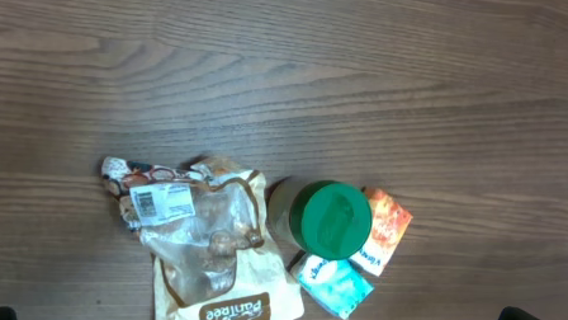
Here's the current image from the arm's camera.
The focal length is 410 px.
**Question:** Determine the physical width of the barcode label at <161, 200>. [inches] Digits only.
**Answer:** 1.9

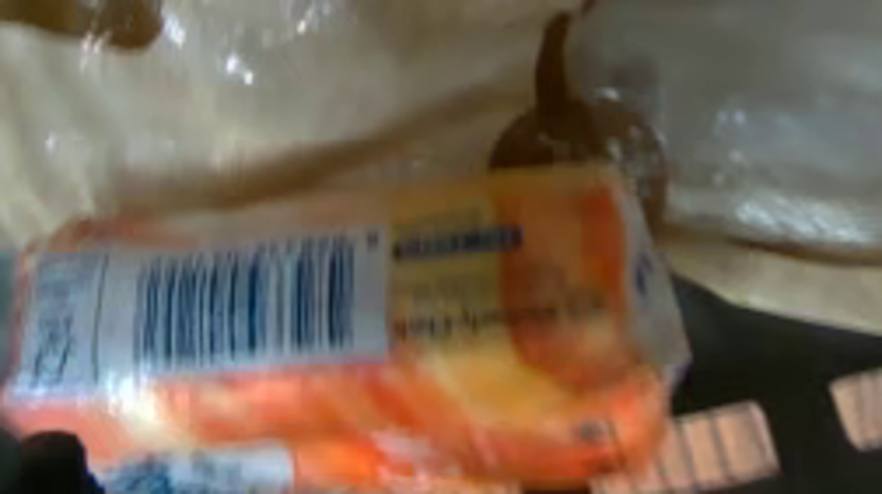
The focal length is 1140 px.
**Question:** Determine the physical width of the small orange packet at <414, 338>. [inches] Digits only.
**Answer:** 1.4

